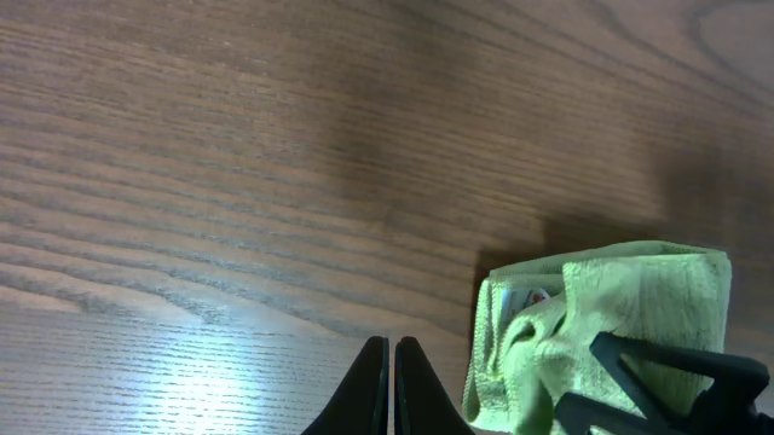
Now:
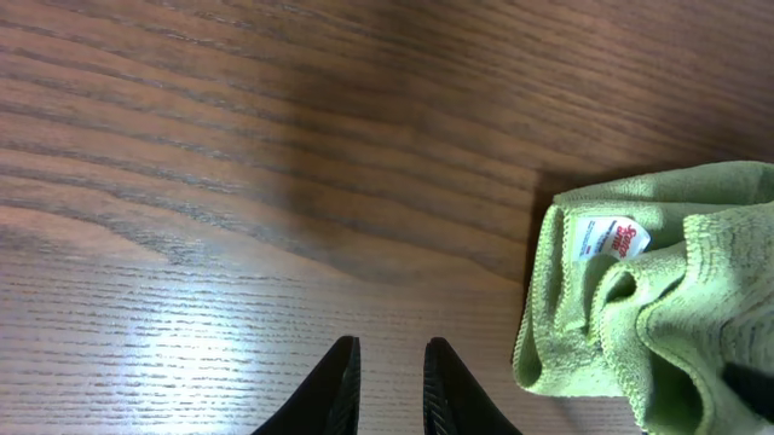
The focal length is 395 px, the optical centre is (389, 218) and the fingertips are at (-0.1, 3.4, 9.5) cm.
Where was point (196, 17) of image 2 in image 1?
[231, 154]
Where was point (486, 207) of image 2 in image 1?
[439, 280]
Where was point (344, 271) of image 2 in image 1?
[330, 329]
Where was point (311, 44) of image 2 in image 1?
[308, 167]
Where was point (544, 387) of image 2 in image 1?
[483, 422]
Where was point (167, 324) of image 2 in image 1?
[200, 368]
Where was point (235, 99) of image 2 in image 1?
[255, 207]
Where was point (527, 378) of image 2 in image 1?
[472, 415]
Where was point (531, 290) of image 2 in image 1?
[474, 344]
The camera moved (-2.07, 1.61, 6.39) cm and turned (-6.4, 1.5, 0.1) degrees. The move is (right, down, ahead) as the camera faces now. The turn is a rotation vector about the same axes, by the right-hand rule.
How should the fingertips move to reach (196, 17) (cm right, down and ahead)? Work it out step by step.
Match in image 1: (231, 154)
Lens distortion: small
Corrected for the turn = (231, 154) rotated by (6.4, -1.5, -0.1) degrees = (215, 107)
Shift in y = 107 - 17 = 90 px
Pixels from centre = 107 - 218 = -111 px
Depth = (focal length * move down - pixels from centre * move ahead) / shift = (395 * 1.61 - (-111) * 6.39) / 90 = (635.95 - (-709.29)) / 90 = 1345.24 / 90 = 14.9 cm
Right of the camera ~ -7.4 cm
Down from the camera ~ -7.7 cm
Offset = (right, down, depth) - fingertips = (-7.4, -7.7, 14.9) - (-0.1, 3.4, 9.5) = (-7.3, -11.1, 5.4) cm
Between the fingers? no
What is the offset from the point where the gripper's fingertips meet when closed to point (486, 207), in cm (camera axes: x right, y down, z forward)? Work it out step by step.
Match in image 1: (439, 280)
Lens distortion: small
Corrected for the turn = (439, 280) rotated by (6.4, -1.5, -0.1) degrees = (428, 235)
Shift in x = 428 - 486 = -58 px
Pixels from centre = 428 - 389 = 39 px
Depth = (focal length * move right - pixels from centre * move ahead) / shift = (395 * (-2.07) - 39 * 6.39) / (-58) = (-817.65 - 249.21) / (-58) = -1066.86 / (-58) = 18.4 cm
Right of the camera = (x - centre x) * depth / focal length = (486 - 389) * 18.4 / 395 = 4.5 cm
Down from the camera = (y - centre y) * depth / focal length = (207 - 218) * 18.4 / 395 = -0.5 cm
Offset = (right, down, depth) - fingertips = (4.5, -0.5, 18.4) - (-0.1, 3.4, 9.5) = (4.6, -3.9, 8.9) cm
Between the fingers? no
